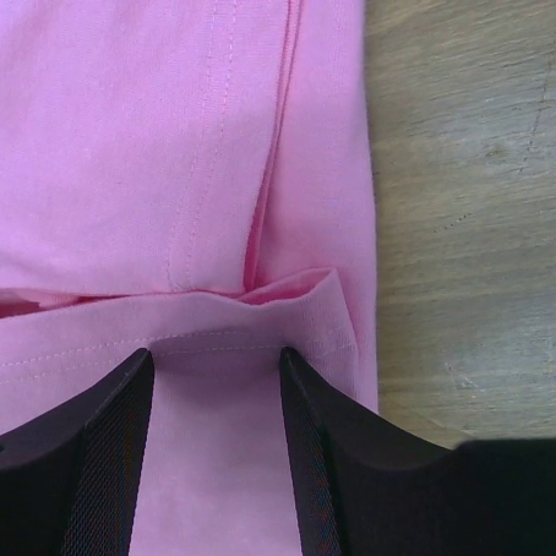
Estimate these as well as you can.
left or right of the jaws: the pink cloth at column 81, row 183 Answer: left
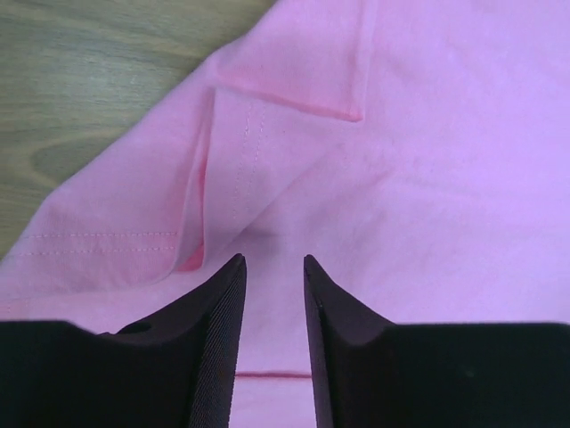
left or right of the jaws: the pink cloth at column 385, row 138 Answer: right
